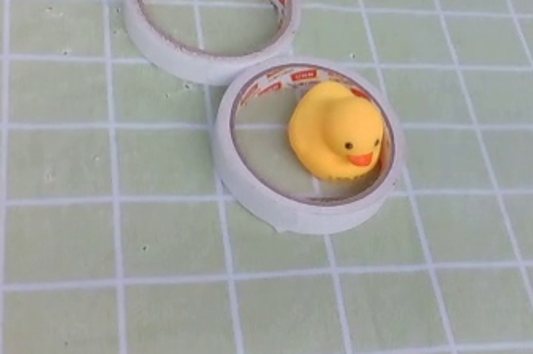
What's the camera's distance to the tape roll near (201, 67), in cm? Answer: 47.8
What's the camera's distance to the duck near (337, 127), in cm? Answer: 44.7
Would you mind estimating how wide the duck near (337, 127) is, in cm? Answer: 4.9
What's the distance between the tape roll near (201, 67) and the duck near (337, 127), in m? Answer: 0.079
